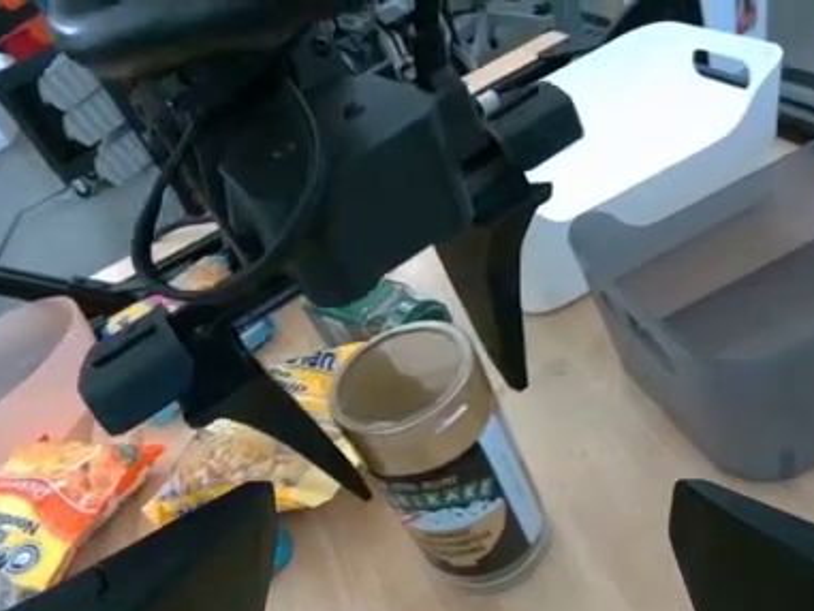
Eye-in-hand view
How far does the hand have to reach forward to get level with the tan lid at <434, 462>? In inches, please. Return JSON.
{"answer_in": 5}
